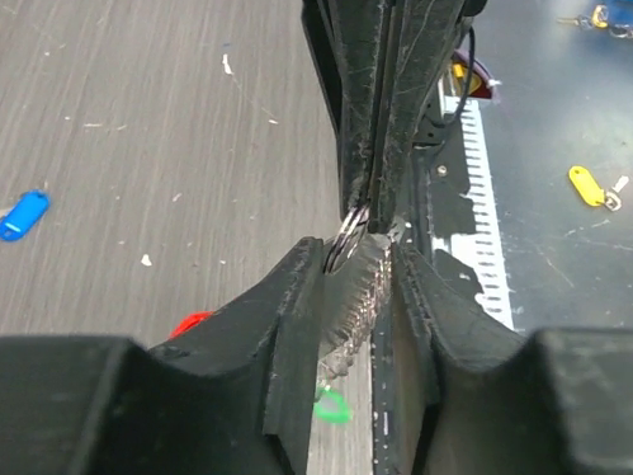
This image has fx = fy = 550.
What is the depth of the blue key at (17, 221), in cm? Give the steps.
Physical size ≈ 4.9 cm
Edges: (1, 239), (44, 193)
Size in the image = √((44 - 1)² + (239 - 193)²) = 63 px
Distance = focal length · physical size / size in the image = 550 · 4.9 / 63 = 42.8 cm
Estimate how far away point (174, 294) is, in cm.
44.8
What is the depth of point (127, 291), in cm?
44.3
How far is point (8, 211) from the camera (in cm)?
46.0
